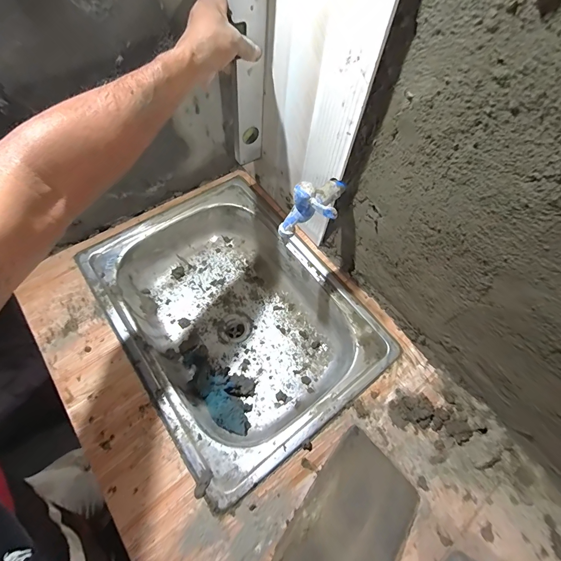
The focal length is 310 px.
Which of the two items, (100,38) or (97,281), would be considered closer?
(100,38)

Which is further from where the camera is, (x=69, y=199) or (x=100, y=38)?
(x=100, y=38)

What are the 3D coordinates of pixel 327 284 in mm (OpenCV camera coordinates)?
(94, 8, 622)

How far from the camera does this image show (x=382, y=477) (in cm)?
42.8

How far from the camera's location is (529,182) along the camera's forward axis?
301 mm

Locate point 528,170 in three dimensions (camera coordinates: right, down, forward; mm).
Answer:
(238, -106, 297)

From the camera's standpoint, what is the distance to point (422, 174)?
15.57 inches

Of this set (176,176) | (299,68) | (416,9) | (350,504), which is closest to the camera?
(416,9)

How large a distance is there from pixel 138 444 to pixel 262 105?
0.597m

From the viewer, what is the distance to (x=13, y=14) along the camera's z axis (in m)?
0.353

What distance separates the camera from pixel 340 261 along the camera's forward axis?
64.2 cm

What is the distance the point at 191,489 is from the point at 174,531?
0.166 ft

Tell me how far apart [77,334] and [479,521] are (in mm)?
701

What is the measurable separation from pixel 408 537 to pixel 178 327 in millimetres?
550

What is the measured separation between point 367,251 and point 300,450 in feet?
1.160

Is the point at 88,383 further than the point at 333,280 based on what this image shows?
No

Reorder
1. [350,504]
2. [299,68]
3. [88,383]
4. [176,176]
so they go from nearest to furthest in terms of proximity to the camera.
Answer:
1. [350,504]
2. [299,68]
3. [88,383]
4. [176,176]

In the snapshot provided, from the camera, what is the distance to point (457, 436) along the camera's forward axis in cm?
48.8

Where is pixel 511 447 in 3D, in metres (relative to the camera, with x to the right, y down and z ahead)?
(0.367, 0.265, 0.491)

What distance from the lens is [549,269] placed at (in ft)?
1.080

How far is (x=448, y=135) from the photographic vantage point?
1.124ft

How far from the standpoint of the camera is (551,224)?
0.999 ft

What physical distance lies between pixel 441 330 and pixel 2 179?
58.4 cm
